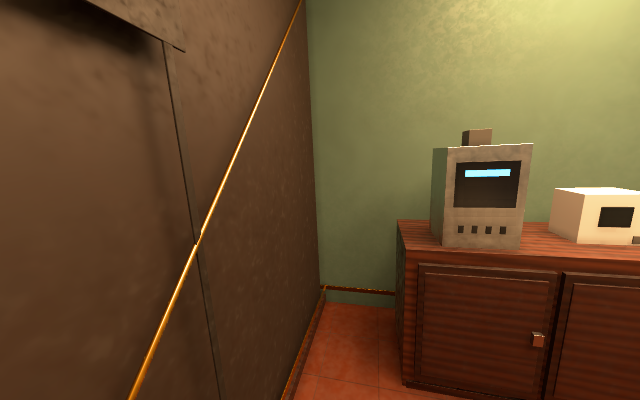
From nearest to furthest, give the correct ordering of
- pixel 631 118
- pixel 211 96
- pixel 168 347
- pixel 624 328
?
pixel 168 347
pixel 211 96
pixel 624 328
pixel 631 118

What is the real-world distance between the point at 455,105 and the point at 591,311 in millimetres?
1307

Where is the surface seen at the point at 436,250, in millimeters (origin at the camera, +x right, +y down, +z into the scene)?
(580, 251, 1143)

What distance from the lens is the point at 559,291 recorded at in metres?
1.045

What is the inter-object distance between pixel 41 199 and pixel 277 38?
1.213m

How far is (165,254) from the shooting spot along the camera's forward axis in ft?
1.848

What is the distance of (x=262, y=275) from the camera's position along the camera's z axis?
3.426 ft

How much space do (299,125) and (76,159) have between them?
126.1 cm

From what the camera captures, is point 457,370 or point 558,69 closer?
point 457,370

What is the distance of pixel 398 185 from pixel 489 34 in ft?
3.621

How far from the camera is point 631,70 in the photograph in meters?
1.348

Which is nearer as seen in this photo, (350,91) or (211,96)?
(211,96)

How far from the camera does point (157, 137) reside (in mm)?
542

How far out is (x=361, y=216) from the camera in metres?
1.900

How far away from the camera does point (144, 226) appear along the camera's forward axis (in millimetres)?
512

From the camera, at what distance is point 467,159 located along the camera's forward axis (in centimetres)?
107.4

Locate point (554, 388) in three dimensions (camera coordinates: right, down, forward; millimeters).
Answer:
(1138, 915, 1114)

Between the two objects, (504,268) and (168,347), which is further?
(504,268)

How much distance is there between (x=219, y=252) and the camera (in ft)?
2.485

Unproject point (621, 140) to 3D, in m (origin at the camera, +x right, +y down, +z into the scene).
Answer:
(1.867, -0.368, 1.421)

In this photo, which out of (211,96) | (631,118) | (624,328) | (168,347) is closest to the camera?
(168,347)

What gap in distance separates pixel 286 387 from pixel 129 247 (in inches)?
44.80

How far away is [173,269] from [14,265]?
278mm
